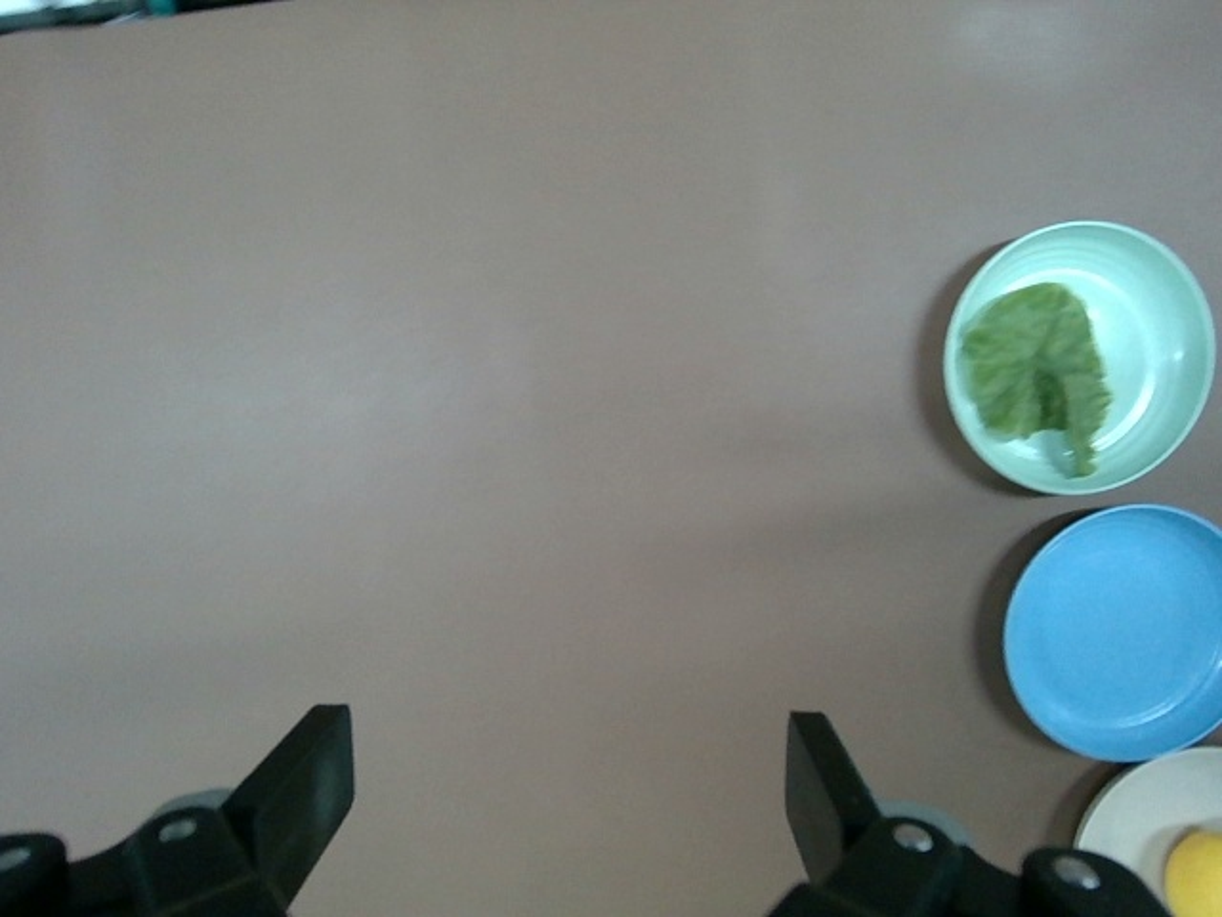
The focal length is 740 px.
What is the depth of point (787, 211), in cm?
55.2
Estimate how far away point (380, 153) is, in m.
0.54
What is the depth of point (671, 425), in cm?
56.2
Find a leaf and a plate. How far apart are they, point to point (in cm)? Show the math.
Leaf: at (1028, 348), depth: about 55.0 cm
Plate: at (1114, 616), depth: about 57.3 cm
Difference in the image plane: about 22.0 cm
Depth difference = 57.3 - 55.0 = 2.3 cm
Distance = sqrt(difference in the image plane^2 + depth difference^2) = sqrt(22.0^2 + 2.3^2) = 22.1 cm
